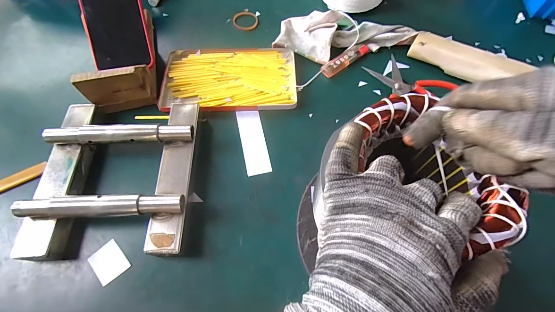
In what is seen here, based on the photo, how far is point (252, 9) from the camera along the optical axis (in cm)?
49.6

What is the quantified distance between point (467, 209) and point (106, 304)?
1.115 feet

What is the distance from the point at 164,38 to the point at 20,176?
295mm

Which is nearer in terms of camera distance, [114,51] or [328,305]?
[328,305]

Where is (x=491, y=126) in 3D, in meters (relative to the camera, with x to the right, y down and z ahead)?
(0.120, -0.016, 0.151)

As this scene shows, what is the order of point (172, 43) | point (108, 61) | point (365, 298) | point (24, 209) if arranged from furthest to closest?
point (172, 43)
point (108, 61)
point (24, 209)
point (365, 298)

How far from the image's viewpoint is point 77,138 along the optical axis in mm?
331

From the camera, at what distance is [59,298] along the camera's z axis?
0.28 meters

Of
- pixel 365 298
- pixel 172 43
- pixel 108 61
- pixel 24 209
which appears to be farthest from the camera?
pixel 172 43

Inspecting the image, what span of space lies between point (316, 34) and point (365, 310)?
41.1 cm

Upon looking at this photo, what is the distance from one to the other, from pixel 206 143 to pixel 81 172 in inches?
6.16

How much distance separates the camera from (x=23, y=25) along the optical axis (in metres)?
0.50

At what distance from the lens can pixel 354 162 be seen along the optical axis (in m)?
0.18

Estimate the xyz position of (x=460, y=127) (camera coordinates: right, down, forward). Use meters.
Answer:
(0.114, -0.018, 0.168)

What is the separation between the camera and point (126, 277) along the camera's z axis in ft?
0.96

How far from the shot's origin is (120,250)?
0.31 meters

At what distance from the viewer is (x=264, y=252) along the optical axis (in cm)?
31.0

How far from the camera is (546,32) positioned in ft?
1.48

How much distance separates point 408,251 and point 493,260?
6.4cm

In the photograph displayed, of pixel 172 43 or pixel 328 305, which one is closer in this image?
pixel 328 305

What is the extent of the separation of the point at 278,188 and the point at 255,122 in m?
0.10

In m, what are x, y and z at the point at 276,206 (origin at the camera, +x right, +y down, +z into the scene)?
(-0.001, 0.062, 0.333)

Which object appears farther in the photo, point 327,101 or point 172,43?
point 172,43
